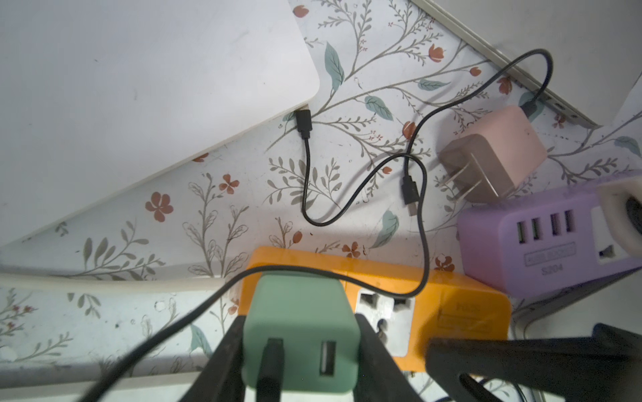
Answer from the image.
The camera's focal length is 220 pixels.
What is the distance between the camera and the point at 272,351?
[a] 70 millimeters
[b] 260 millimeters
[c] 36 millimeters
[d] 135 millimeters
[a]
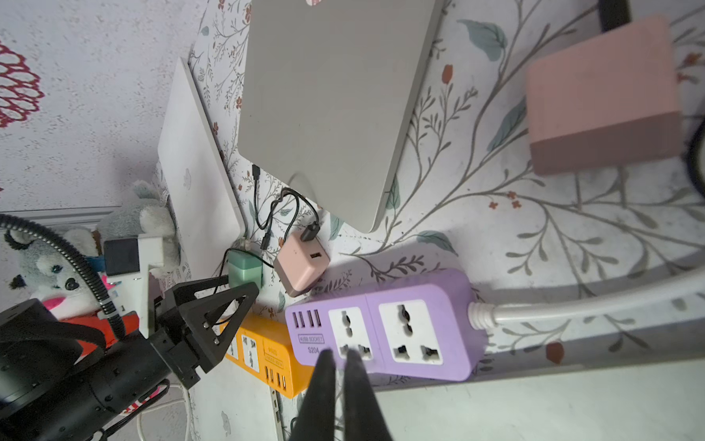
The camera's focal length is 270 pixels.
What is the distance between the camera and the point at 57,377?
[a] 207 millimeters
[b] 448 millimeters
[a]
